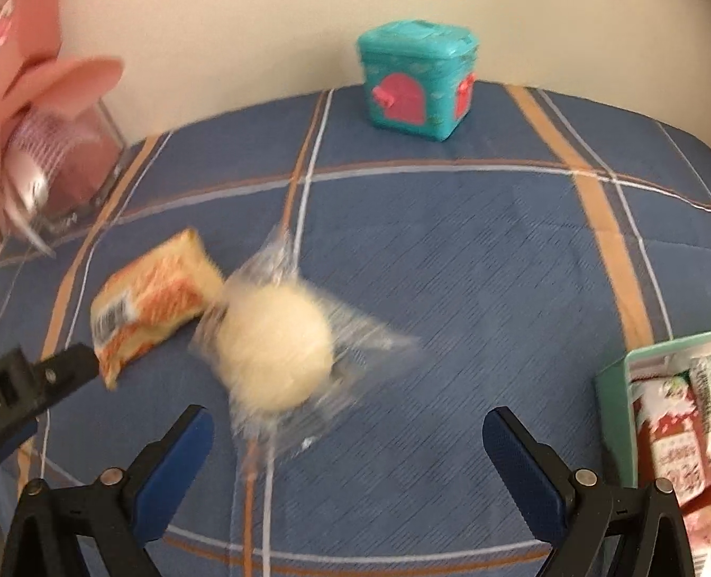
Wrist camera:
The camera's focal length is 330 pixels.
- point (331,125) or point (465,573) in front: point (465,573)
- point (500,435) z distance from camera (centimetres): 8.9
- true distance point (425,289) to point (183,478) (centimetres): 13.4
- point (465,573) / point (309,352) distance (centimetres): 11.7
- point (183,478) depth (centimetres): 7.2
- lens-to-point (511,246) distance (centimetres): 16.9
- less depth (point (309,352) vs point (425,289)): point (309,352)
